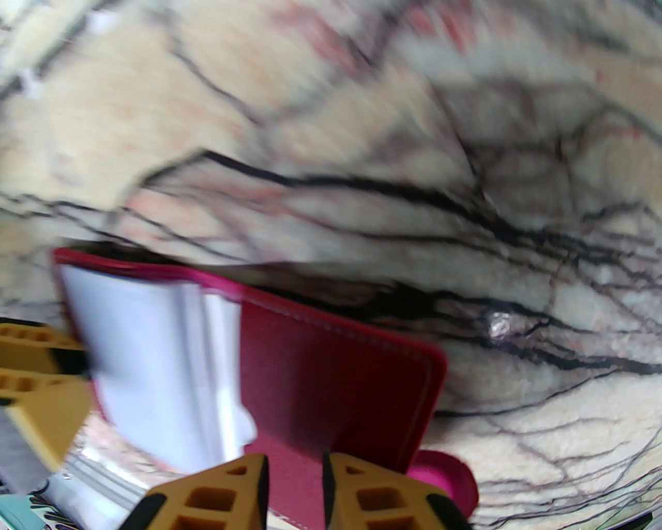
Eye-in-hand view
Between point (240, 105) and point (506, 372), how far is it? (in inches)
4.4
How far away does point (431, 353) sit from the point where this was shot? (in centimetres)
7.3
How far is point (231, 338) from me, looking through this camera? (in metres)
0.102
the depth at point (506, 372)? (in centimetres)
8.9
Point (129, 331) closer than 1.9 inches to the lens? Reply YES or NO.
NO.
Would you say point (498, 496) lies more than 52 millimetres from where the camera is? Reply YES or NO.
YES.
